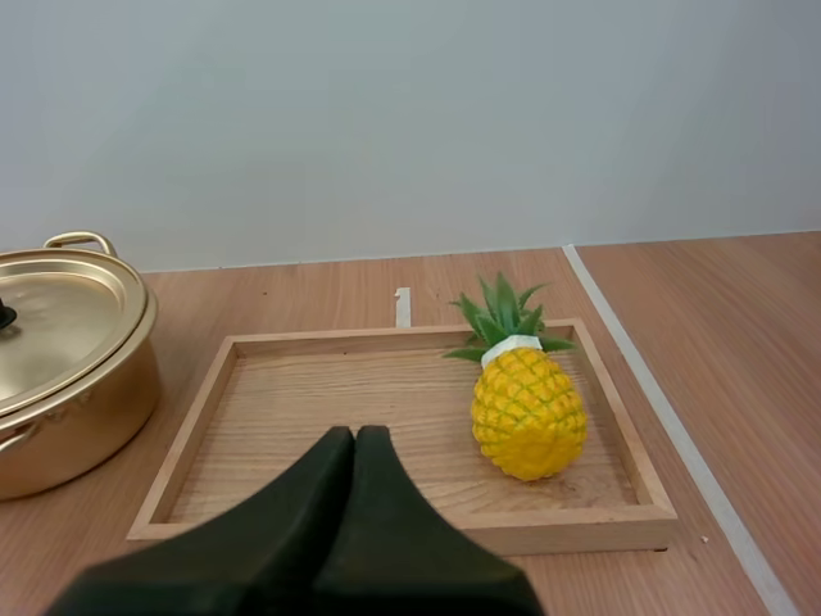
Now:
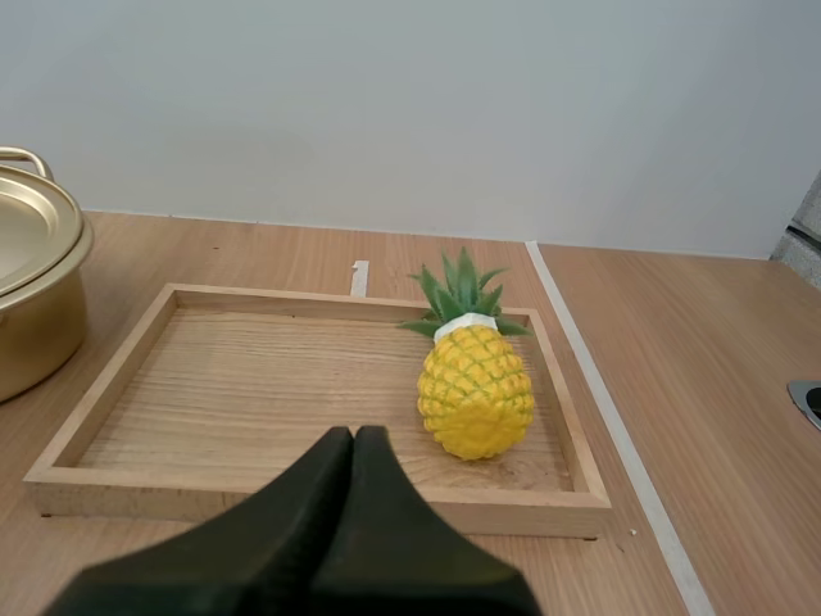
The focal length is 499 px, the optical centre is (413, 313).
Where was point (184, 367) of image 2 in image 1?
[251, 415]
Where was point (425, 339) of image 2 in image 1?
[473, 362]
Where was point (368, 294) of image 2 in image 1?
[413, 323]
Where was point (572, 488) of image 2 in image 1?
[636, 500]
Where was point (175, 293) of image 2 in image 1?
[234, 345]
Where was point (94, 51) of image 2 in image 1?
[137, 131]
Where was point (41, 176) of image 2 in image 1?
[106, 254]
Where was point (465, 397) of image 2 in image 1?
[517, 422]
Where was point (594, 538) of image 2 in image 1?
[664, 548]
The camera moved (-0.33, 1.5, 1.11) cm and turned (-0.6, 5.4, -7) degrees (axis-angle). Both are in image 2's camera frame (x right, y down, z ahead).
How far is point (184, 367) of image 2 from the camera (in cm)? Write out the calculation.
Same point in image 1: (251, 415)
Lens distortion: small
With the camera's turn undone = (251, 415) rotated by (0.6, -5.4, 7) degrees = (186, 389)
Shift in y = 389 - 367 = 22 px
Pixels from centre = 389 - 313 = 76 px
Depth = (focal length * move down - pixels from centre * move ahead) / shift = (499 * 1.5 - 76 * 1.11) / 22 = (748.5 - 84.36) / 22 = 664.14 / 22 = 30.2 cm
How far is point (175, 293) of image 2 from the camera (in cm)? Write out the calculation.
Same point in image 1: (234, 345)
Lens distortion: small
With the camera's turn undone = (234, 345) rotated by (0.6, -5.4, 7) degrees = (177, 315)
Shift in y = 315 - 293 = 22 px
Pixels from centre = 315 - 313 = 2 px
Depth = (focal length * move down - pixels from centre * move ahead) / shift = (499 * 1.5 - 2 * 1.11) / 22 = (748.5 - 2.22) / 22 = 746.28 / 22 = 33.9 cm
